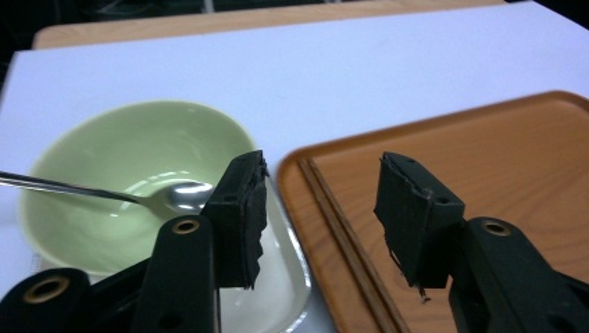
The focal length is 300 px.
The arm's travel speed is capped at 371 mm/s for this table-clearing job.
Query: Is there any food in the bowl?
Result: No, there is no food in the bowl.
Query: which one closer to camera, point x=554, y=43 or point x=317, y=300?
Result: Point x=317, y=300
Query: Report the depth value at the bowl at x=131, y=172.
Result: Approximately 210 mm
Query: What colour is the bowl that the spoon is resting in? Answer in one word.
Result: Green
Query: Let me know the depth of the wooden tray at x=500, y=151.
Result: Approximately 289 mm
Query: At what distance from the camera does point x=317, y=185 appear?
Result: Approximately 244 mm
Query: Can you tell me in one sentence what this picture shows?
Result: A black two-fingered gripper is held over a white table with a spoon in a green bowl, a white dish, and a pair of chopsticks on a brown tray.
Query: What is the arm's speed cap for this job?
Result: 371 mm/s
